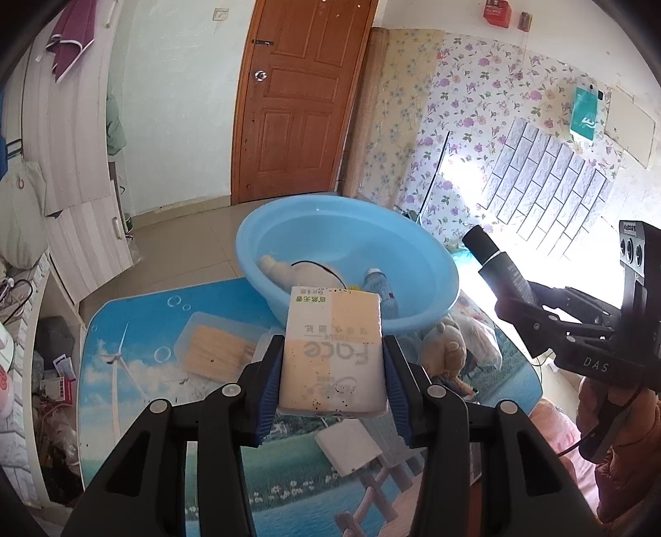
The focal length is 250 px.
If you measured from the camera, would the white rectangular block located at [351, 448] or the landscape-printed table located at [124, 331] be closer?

The white rectangular block

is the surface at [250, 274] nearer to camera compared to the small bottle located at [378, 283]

Yes

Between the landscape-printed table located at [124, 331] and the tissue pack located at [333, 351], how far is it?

0.276 metres

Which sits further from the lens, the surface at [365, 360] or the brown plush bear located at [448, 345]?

The brown plush bear located at [448, 345]

